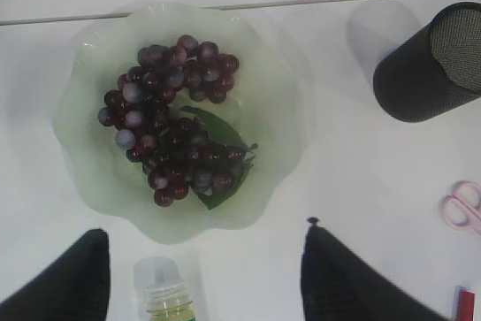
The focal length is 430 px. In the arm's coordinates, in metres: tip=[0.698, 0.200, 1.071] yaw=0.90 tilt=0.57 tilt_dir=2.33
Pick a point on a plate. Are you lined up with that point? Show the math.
Plate: pixel (278, 80)
Going straight down, the gripper lands at: (174, 241)
Error right in the image ~ 0.093 m
Error up in the image ~ 0.149 m
Image right, in the arm's axes = (cos(yaw), sin(yaw)) = (cos(0.90), sin(0.90)) = (0.622, 0.783)
Image up, in the arm's axes = (-sin(yaw), cos(yaw)) = (-0.783, 0.622)
Move = error right * image right + error up * image up = 0.093 * (0.622, 0.783) + 0.149 * (-0.783, 0.622) = (-0.059, 0.165) m
Goal = tip + move = (0.698, 0.200) + (-0.059, 0.165) = (0.639, 0.365) m
Distance to move = sqrt((-0.059)**2 + 0.165**2) = 0.175 m
Lined up (within 0.02 m)? 0.175 >= 0.02, so no
